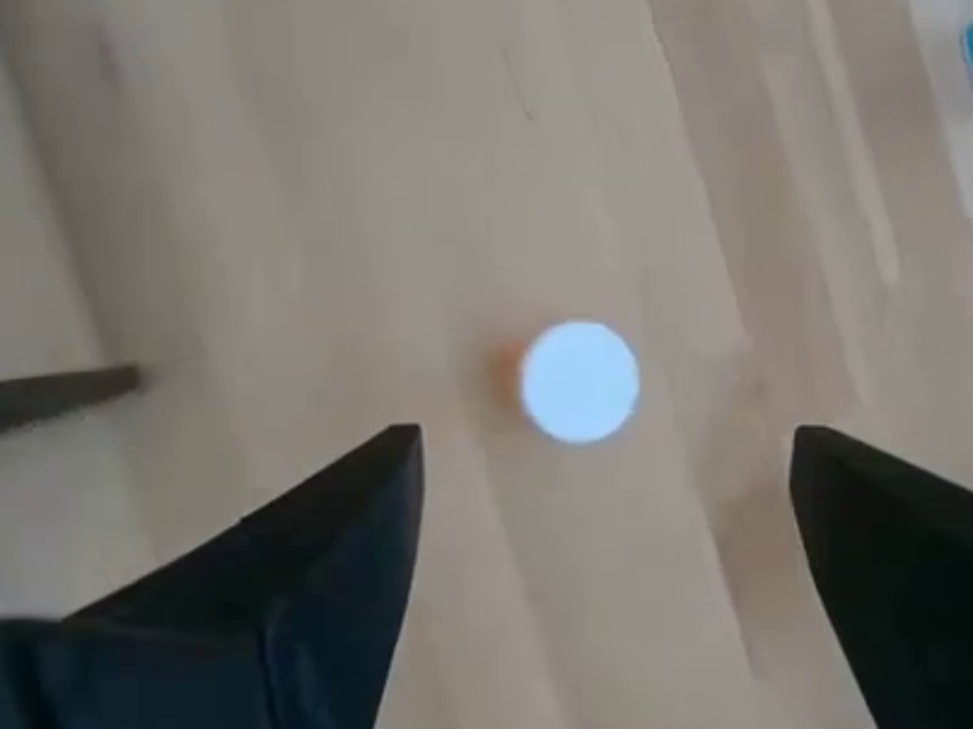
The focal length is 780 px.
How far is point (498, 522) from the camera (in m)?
0.347
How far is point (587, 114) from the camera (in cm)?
36.3
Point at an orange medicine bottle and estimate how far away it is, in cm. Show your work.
Pixel: (580, 380)
Opposite edges: (566, 319), (566, 442)
Apparent size = 442 - 319 = 123 px
Real size ~ 4.5 cm
Depth = focal length * real size / apparent size = 780 * 4.5 / 123 = 28.5 cm
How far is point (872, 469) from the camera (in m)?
0.091
